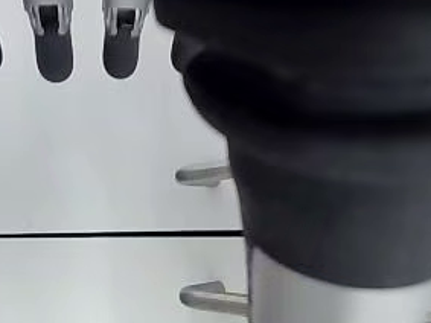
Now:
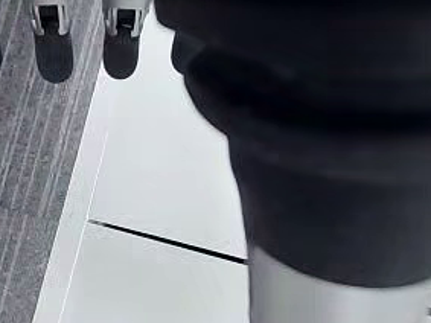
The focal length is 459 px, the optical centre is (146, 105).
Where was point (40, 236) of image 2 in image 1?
out of view
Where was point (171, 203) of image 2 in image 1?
[27, 196]
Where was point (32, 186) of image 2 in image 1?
out of view
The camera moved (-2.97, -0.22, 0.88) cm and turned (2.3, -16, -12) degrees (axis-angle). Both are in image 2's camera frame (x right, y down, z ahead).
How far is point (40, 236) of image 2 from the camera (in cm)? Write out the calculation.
Same point in image 1: out of view, so can't triangulate
Depth ≈ 55.9 cm
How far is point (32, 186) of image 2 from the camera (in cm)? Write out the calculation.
Same point in image 1: out of view, so can't triangulate
Depth ≈ 55.4 cm
